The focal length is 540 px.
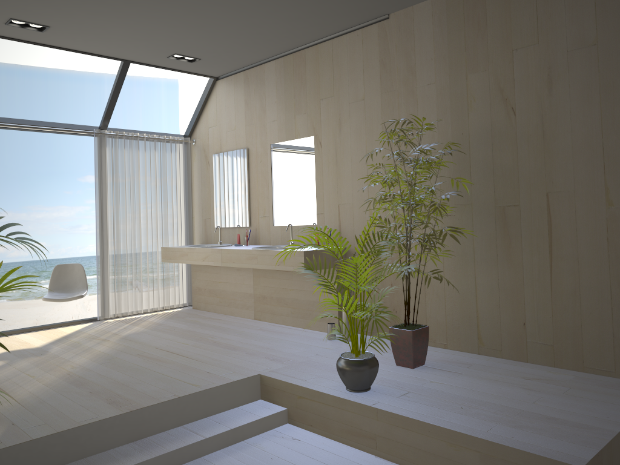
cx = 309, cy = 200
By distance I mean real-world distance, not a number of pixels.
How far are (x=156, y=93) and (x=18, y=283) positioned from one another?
50.5ft

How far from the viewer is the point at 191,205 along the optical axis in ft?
21.7

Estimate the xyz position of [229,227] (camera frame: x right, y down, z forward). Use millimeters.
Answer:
(-926, 319, 6185)

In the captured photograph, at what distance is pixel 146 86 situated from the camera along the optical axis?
53.4 feet

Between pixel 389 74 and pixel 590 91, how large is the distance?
1629 millimetres

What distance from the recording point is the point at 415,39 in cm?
436

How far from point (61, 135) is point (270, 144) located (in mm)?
11626

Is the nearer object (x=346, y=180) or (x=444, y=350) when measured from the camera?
(x=444, y=350)

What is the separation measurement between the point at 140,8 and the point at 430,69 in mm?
2358

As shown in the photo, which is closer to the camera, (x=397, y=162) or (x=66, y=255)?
(x=397, y=162)

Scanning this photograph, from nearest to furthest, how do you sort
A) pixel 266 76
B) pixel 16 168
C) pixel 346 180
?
pixel 346 180 → pixel 266 76 → pixel 16 168

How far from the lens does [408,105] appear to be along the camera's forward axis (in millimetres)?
4405

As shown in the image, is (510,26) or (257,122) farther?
(257,122)

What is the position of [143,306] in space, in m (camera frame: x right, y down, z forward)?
(-1.92, 1.22, 6.18)

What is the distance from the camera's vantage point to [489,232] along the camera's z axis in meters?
3.90

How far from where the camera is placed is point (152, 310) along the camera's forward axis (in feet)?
20.4

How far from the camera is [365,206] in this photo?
4.74 m

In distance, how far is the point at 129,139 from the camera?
6109 mm

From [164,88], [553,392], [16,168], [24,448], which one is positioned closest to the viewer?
[24,448]

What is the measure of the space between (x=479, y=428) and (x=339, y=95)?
3.19 m

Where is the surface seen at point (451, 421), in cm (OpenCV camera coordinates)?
(72, 111, 271)

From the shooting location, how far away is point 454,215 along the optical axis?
411 cm

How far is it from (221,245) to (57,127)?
2.13 meters
